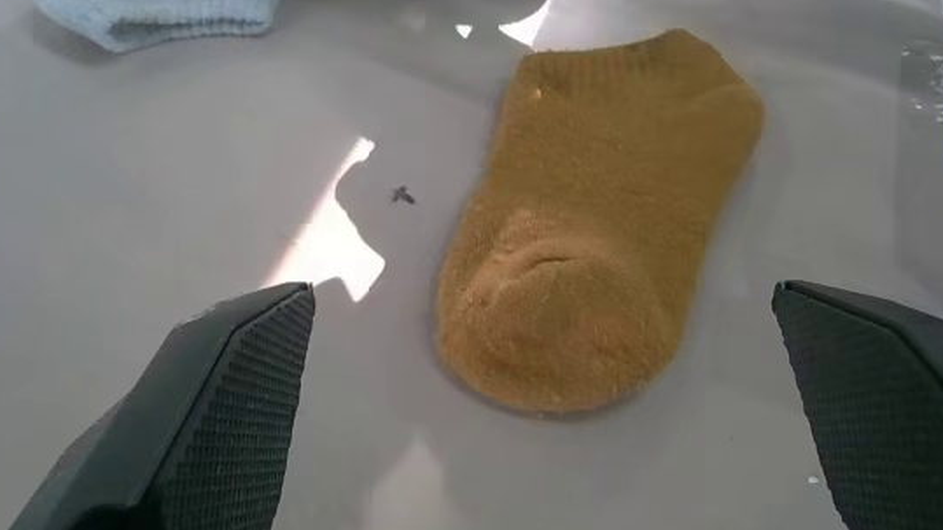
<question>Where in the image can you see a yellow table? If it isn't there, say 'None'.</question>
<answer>None</answer>
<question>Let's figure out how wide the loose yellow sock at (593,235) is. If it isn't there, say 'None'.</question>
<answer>3.0 in</answer>
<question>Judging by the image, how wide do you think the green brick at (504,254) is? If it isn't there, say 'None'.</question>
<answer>None</answer>
